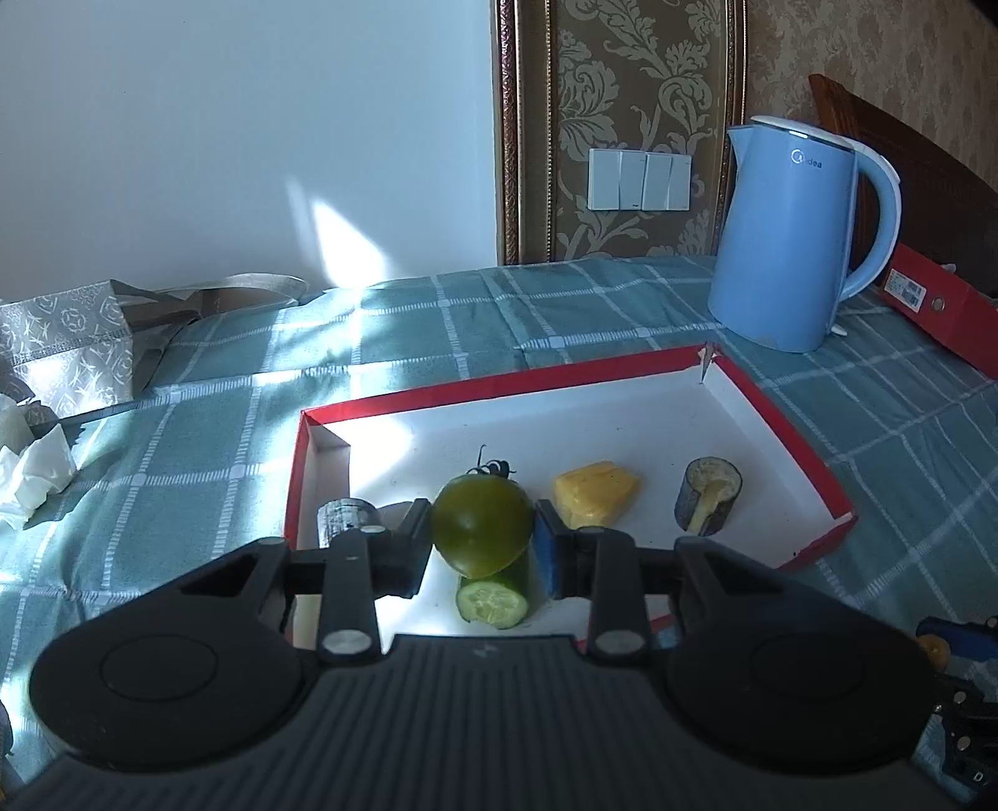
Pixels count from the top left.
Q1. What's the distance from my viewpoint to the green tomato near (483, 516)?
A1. Estimated at 13.3 centimeters.

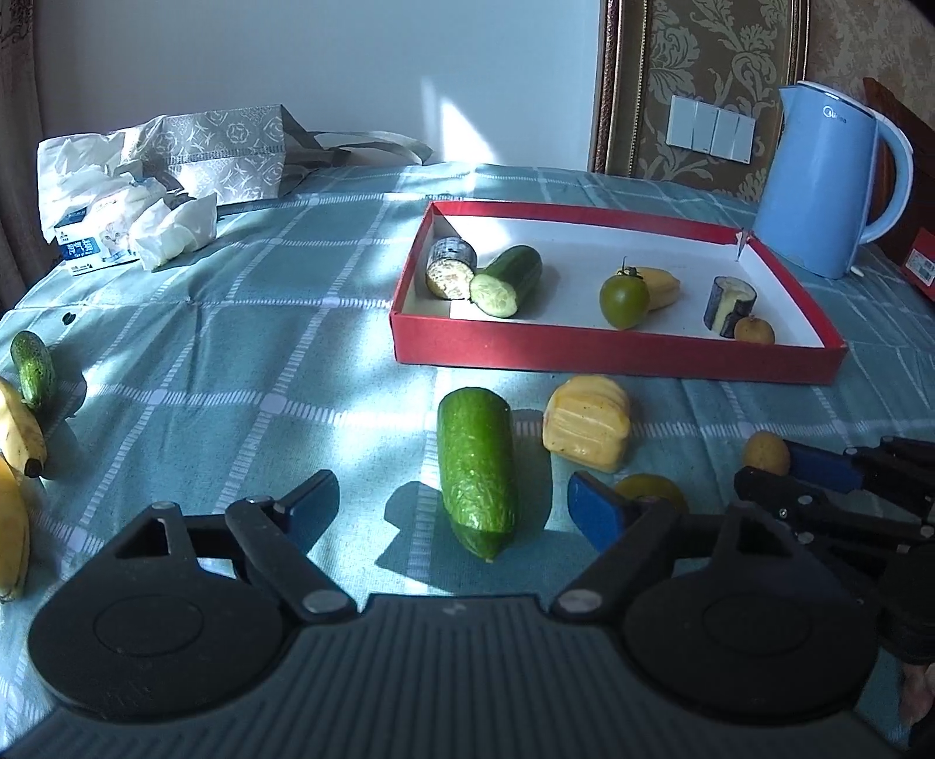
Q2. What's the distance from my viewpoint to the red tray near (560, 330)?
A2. Estimated at 22.2 centimeters.

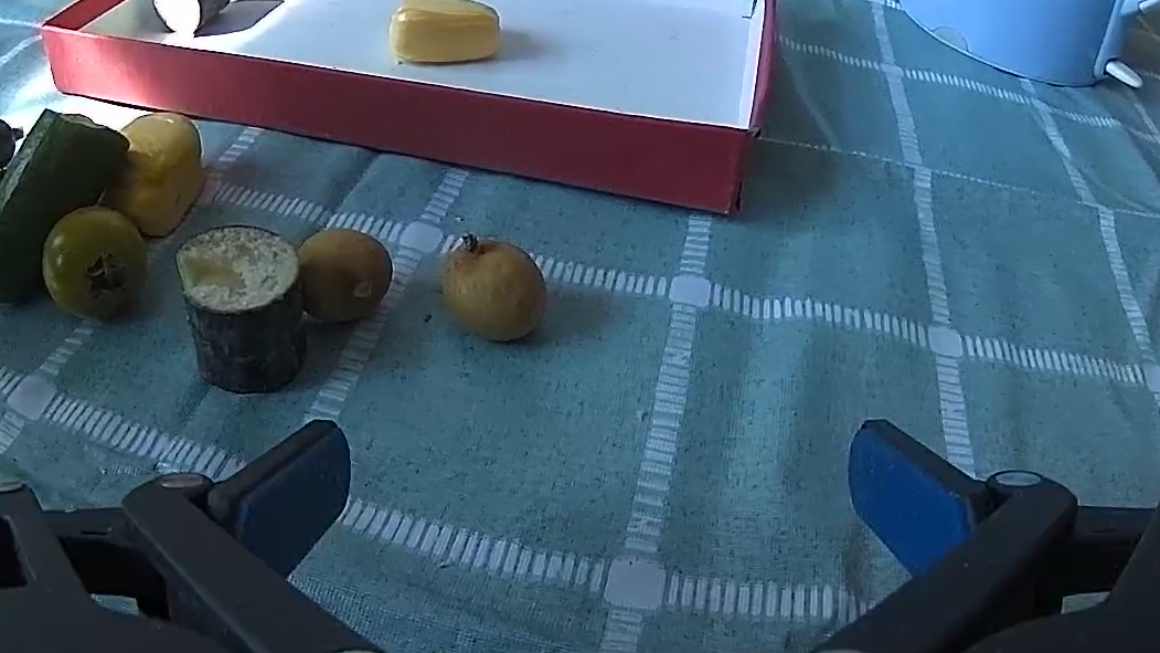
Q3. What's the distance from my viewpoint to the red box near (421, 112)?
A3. Estimated at 28.8 centimeters.

